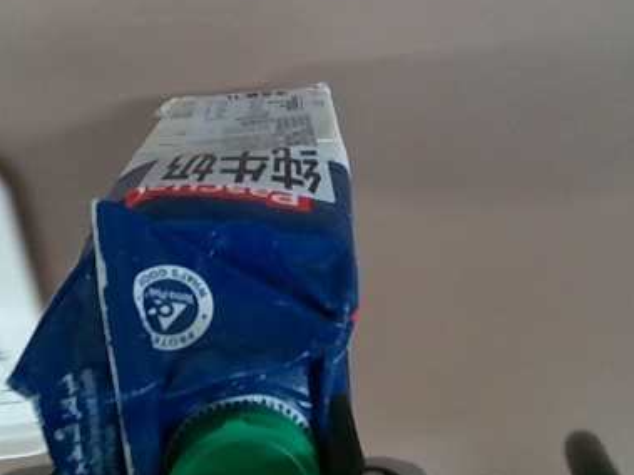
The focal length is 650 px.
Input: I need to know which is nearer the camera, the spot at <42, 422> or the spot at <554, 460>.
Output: spot at <42, 422>
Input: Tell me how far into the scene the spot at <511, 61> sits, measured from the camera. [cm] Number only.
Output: 36.2
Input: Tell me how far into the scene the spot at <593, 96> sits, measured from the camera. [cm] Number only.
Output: 37.4
